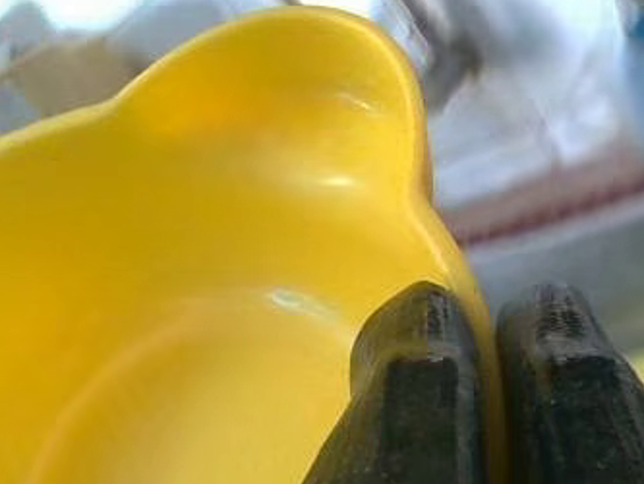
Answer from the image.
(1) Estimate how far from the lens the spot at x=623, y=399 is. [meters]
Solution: 0.066 m.
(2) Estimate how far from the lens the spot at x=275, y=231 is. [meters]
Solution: 0.149 m.
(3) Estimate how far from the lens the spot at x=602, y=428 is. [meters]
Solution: 0.063 m.
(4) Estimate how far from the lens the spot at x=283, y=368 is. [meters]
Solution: 0.149 m.
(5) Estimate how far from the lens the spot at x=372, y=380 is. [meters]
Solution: 0.071 m.
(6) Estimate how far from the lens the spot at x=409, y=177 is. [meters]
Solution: 0.116 m.
